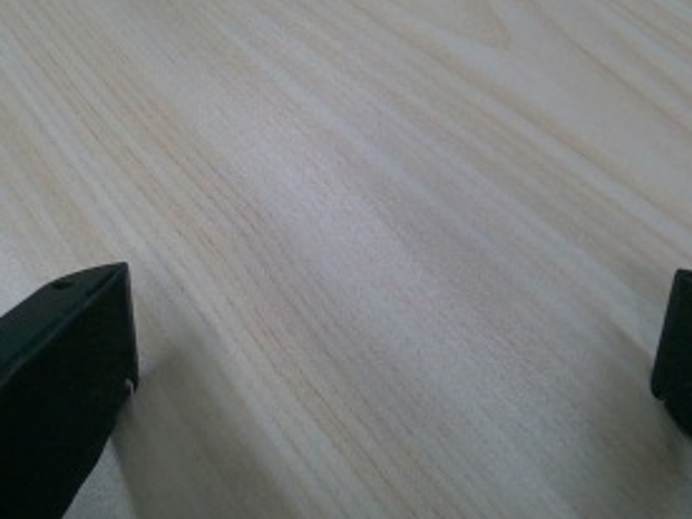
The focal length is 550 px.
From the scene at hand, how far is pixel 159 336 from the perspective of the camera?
0.339 feet

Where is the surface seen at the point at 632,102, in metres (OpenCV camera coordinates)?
(0.067, -0.037, 0.127)

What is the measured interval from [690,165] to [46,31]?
6.24 inches

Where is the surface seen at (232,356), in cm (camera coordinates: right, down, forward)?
(-2.1, 1.8, 10.2)

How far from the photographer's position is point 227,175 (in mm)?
118

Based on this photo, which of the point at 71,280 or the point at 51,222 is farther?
the point at 51,222

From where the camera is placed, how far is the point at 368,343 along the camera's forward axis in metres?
0.103

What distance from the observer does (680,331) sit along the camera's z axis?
0.081m

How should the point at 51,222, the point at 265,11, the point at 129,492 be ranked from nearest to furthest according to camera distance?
the point at 129,492 → the point at 51,222 → the point at 265,11

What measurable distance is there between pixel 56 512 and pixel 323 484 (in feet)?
0.135

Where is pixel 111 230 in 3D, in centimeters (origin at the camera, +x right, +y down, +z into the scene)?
(-4.9, -0.6, 11.3)

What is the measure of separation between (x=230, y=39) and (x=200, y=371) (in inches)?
3.30

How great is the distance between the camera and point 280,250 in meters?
0.111

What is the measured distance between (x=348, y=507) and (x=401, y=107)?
0.085 metres

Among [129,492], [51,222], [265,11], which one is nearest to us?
[129,492]

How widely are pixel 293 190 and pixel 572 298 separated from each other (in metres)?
0.061

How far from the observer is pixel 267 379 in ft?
0.328

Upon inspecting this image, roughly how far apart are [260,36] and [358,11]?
2.6 cm

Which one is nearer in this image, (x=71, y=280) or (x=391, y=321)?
(x=71, y=280)

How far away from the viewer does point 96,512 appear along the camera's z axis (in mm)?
91

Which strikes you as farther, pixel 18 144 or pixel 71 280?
pixel 18 144

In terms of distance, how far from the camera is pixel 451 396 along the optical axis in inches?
3.89

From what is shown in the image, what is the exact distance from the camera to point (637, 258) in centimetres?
11.0
